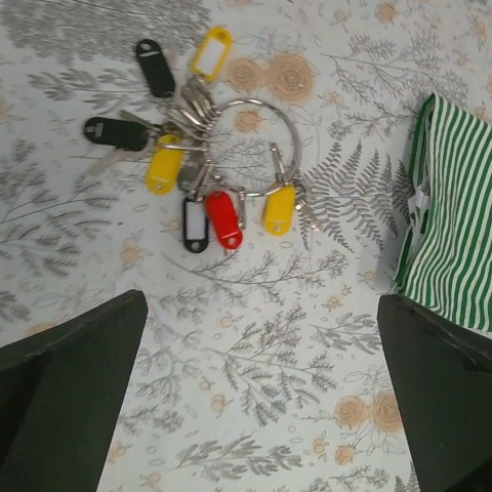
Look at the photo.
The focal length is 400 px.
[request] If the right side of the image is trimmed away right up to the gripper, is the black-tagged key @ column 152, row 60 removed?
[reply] no
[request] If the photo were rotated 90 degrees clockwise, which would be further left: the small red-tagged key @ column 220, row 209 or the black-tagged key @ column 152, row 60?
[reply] the small red-tagged key
